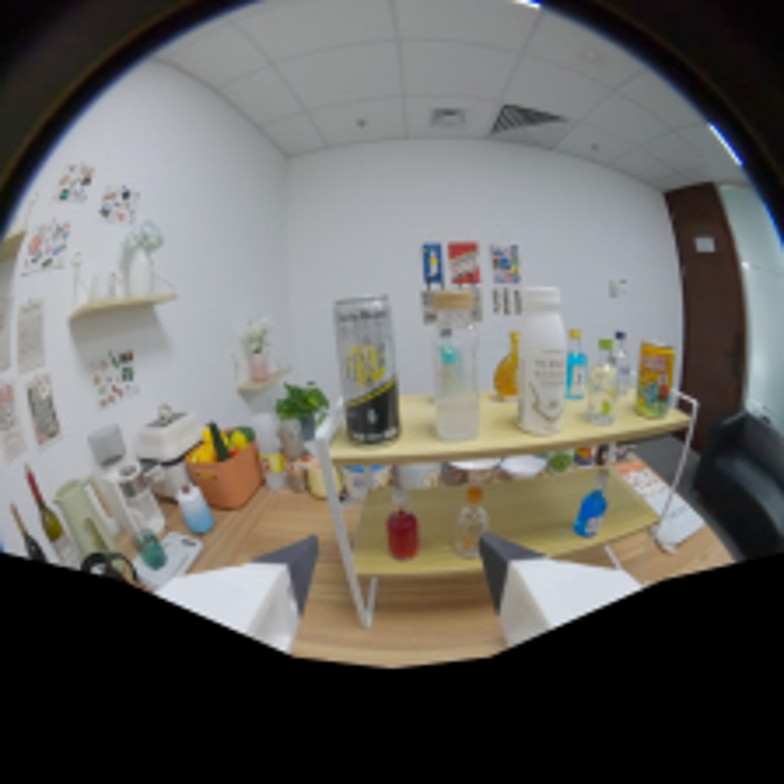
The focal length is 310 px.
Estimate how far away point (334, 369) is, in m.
2.188
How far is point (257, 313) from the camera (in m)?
1.577
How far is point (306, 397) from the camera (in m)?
1.495
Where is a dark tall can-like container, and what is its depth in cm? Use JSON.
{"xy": [369, 369], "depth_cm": 27.6}
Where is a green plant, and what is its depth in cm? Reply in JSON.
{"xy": [302, 407], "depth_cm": 147.1}
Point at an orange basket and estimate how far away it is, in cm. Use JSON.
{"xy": [229, 477], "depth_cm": 66.9}
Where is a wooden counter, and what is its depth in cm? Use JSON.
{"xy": [421, 614], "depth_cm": 40.4}
